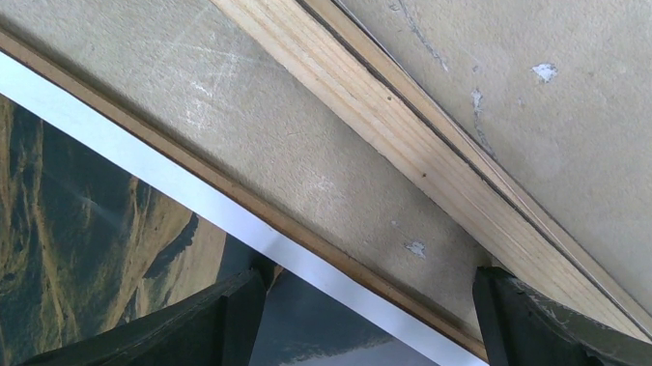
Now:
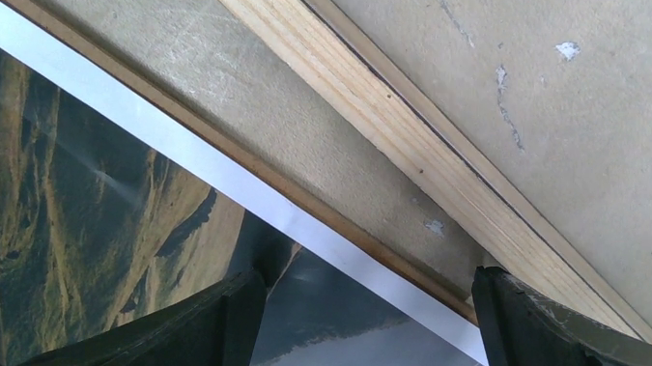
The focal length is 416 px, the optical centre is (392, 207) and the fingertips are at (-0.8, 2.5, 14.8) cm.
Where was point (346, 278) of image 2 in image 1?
[328, 299]
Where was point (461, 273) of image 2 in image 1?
[445, 293]
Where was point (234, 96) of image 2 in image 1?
[211, 123]
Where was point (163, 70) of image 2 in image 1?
[142, 100]
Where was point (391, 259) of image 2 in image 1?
[372, 281]
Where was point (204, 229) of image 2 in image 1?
[188, 252]
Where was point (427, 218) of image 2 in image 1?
[407, 240]
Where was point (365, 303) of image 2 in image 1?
[348, 323]
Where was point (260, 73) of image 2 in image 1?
[235, 101]
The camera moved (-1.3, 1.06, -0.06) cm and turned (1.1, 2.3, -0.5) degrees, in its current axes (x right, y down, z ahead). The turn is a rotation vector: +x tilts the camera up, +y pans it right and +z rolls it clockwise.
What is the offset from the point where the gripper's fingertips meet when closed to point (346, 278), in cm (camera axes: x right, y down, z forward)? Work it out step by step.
Same point in image 1: (328, 299)
Lens distortion: small
Without the rotation = (328, 299) rotated by (-1.1, -2.3, 0.5) degrees = (310, 307)
Shift in x = 310 - 346 = -36 px
Pixels from centre = 310 - 392 = -82 px
Depth = (focal length * move right - pixels from centre * move ahead) / shift = (416 * (-1.3) - (-82) * (-0.06)) / (-36) = (-540.8 - 4.92) / (-36) = -545.72 / (-36) = 15.2 cm
Right of the camera = (x - centre x) * depth / focal length = (346 - 392) * 15.2 / 416 = -1.7 cm
Down from the camera = (y - centre y) * depth / focal length = (278 - 207) * 15.2 / 416 = 2.6 cm
From the fingertips = (right, down, depth) - fingertips = (-1.7, 2.6, 15.2) - (-0.8, 2.5, 14.8) = (-0.9, 0.1, 0.4) cm
Between the fingers? yes
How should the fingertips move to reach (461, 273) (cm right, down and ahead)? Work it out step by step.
Same point in image 1: (445, 293)
Lens distortion: small
Without the rotation = (445, 293) rotated by (-1.1, -2.3, 0.5) degrees = (428, 301)
Shift in x = 428 - 461 = -33 px
Pixels from centre = 428 - 392 = 36 px
Depth = (focal length * move right - pixels from centre * move ahead) / shift = (416 * (-1.3) - 36 * (-0.06)) / (-33) = (-540.8 - (-2.16)) / (-33) = -538.64 / (-33) = 16.3 cm
Right of the camera = (x - centre x) * depth / focal length = (461 - 392) * 16.3 / 416 = 2.7 cm
Down from the camera = (y - centre y) * depth / focal length = (273 - 207) * 16.3 / 416 = 2.6 cm
From the fingertips = (right, down, depth) - fingertips = (2.7, 2.6, 16.3) - (-0.8, 2.5, 14.8) = (3.5, 0.1, 1.5) cm
Between the fingers? maybe
